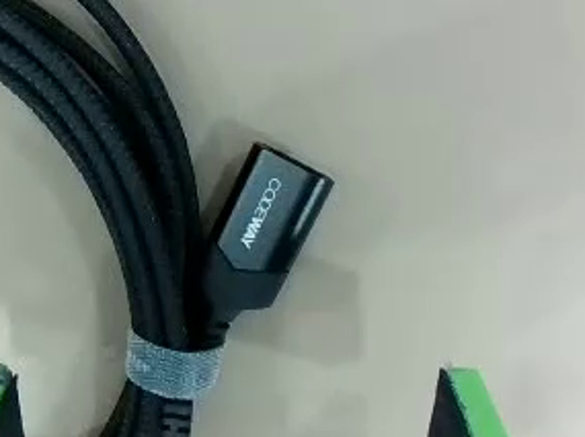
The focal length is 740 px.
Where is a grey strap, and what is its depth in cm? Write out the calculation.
Location: (167, 366)
Opposite edges: (125, 363), (216, 376)
Span in the image = sqrt((216 - 125)**2 + (376 - 363)**2) = 92 px
Actual span ~ 1.9 cm
Depth = focal length * actual span / span in the image = 740 * 1.9 / 92 = 15.3 cm
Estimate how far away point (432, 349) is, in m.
0.164
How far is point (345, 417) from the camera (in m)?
0.168
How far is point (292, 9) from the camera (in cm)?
14.3
